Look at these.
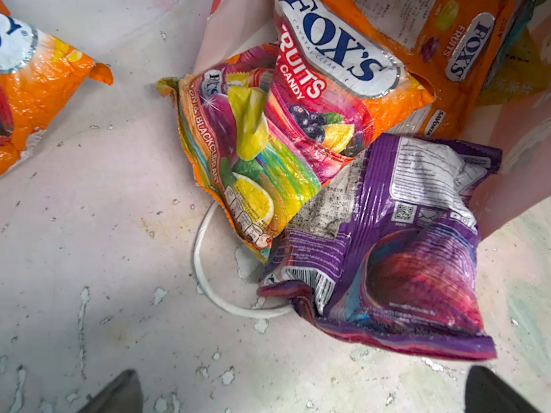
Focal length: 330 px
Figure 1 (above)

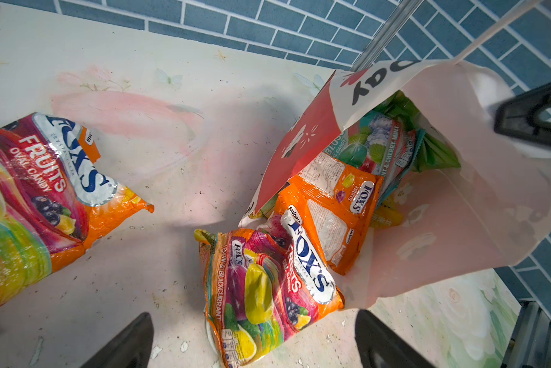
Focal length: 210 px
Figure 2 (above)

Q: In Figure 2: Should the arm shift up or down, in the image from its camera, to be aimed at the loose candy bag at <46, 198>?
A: Up
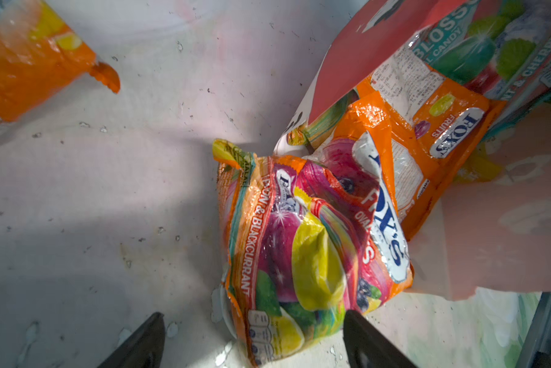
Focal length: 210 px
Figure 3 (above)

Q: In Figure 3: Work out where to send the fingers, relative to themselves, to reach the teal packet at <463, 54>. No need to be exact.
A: Right 17 centimetres, up 11 centimetres, forward 13 centimetres
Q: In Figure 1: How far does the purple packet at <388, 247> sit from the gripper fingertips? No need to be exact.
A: 9 centimetres
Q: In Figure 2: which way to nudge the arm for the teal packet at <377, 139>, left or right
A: Right
